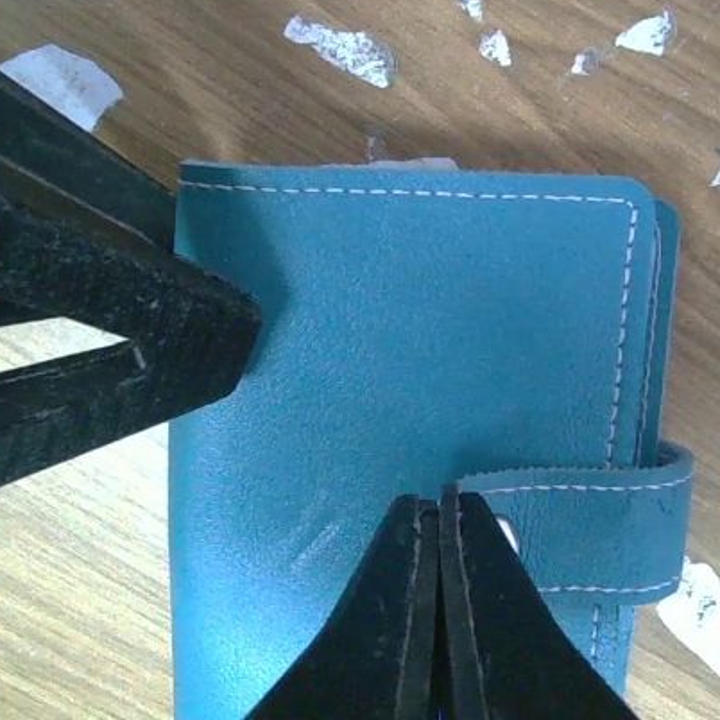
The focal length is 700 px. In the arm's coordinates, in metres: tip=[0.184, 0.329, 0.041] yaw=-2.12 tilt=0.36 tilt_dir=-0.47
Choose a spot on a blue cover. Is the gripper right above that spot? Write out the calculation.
Blue cover: pixel (466, 325)
Going straight down, the gripper lands at: (444, 458)
Offset right in the image ≈ 0.003 m
Offset up in the image ≈ 0.028 m
Image right, in the arm's axes = (cos(yaw), sin(yaw)) = (cos(-2.12), sin(-2.12)) = (-0.522, -0.853)
Image up, in the arm's axes = (-sin(yaw), cos(yaw)) = (0.853, -0.522)
Move = offset right × image right + offset up × image up = 0.003 × (-0.522, -0.853) + 0.028 × (0.853, -0.522) = (0.022, -0.017) m
Goal = tip + move = (0.184, 0.329) + (0.022, -0.017) = (0.206, 0.312) m
Distance to move = √(0.022² + (-0.017)²) = 0.028 m
Lined up (within 0.02 m)? 0.028 ≥ 0.02, so no
